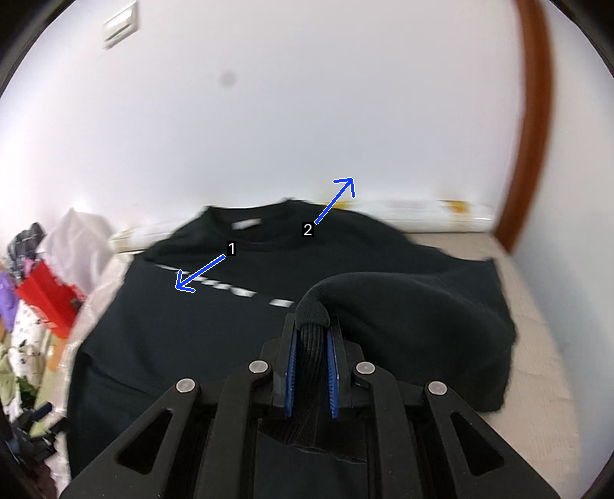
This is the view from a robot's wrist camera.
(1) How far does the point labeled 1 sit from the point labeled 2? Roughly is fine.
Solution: Close to 15 in.
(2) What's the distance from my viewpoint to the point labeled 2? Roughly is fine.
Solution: About 18 in.
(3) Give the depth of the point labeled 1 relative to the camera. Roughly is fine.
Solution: I'd say 13 in.
